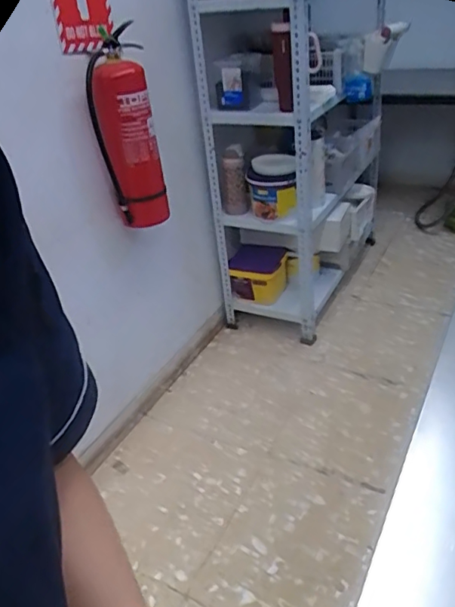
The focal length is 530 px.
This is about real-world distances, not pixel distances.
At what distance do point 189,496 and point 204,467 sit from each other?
0.115 meters

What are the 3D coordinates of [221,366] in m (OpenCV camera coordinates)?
(-0.023, 0.242, 2.017)

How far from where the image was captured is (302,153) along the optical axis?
171.6cm

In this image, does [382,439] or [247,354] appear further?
[247,354]

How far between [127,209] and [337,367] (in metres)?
0.977

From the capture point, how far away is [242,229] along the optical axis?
77.50 inches

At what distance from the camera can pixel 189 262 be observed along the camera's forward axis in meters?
2.027

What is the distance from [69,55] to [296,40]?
2.210 feet

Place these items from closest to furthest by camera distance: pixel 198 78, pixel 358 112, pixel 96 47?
pixel 96 47 → pixel 198 78 → pixel 358 112

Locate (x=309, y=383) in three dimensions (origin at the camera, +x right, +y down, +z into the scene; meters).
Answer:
(0.297, 0.289, 1.899)

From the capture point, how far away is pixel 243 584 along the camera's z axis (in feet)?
4.384

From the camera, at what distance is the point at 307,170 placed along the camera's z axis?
1740mm

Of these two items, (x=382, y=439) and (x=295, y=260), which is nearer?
(x=382, y=439)

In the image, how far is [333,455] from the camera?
163.4 centimetres

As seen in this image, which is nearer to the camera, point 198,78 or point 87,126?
point 87,126

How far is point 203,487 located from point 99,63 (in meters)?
1.231

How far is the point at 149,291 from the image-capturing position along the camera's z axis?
201.2cm

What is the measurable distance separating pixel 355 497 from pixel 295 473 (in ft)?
0.617

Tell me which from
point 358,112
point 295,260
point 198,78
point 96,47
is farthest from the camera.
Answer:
point 358,112

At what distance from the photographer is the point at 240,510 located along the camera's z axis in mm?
1521

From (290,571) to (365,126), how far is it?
1.836m

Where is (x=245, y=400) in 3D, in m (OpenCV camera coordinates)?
(0.064, 0.339, 1.852)

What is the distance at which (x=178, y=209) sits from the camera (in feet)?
6.448
